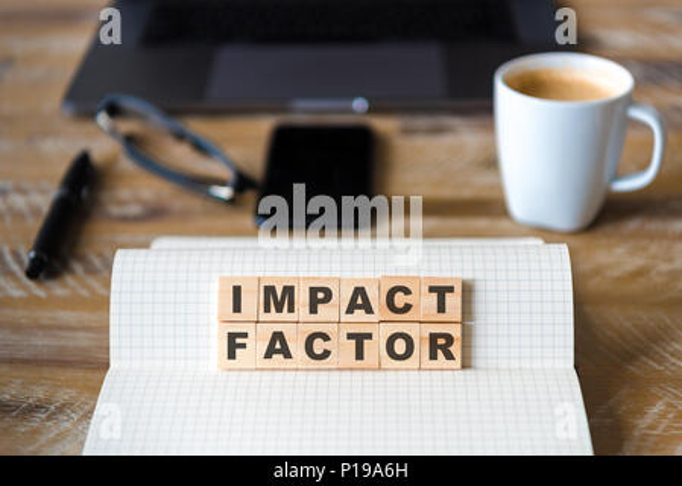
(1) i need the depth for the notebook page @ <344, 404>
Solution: about 54.0 centimeters
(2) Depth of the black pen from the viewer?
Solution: about 66.7 centimeters
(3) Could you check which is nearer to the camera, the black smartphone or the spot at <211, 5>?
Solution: the black smartphone
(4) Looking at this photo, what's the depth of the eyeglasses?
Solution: about 75.2 centimeters
